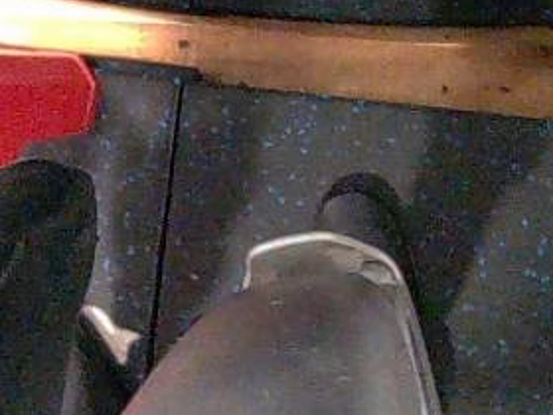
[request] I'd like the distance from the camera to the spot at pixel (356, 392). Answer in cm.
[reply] 16.5cm
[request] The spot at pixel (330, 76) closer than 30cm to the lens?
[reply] No
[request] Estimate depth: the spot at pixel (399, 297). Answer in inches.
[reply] 10.9in
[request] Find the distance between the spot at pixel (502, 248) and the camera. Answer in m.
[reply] 0.613m
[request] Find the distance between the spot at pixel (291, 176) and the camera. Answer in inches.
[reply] 25.2in
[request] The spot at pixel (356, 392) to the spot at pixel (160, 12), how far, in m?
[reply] 0.499m
